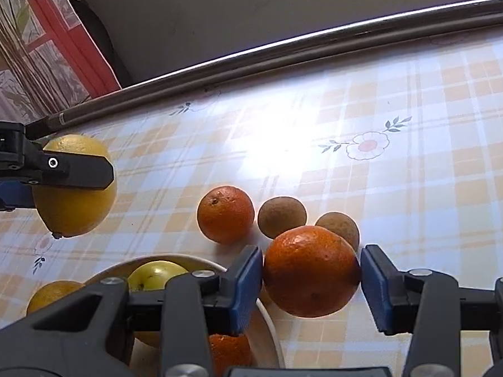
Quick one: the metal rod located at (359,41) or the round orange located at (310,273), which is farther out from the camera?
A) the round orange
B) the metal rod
B) the metal rod
